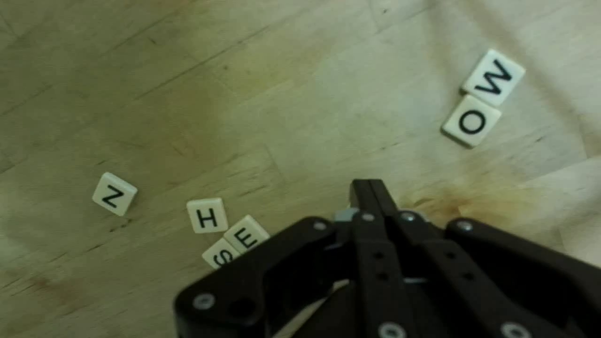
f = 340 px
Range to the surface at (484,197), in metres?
Its depth is about 0.171 m.
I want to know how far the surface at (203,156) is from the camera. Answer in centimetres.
About 17.5 cm from the camera.
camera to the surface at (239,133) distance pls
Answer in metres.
The depth is 0.169 m.
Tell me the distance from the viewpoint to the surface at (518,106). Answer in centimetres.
It's about 15.4 cm away.
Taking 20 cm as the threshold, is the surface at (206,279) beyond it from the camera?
No
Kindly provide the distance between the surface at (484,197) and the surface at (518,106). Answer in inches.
About 1.8 in.
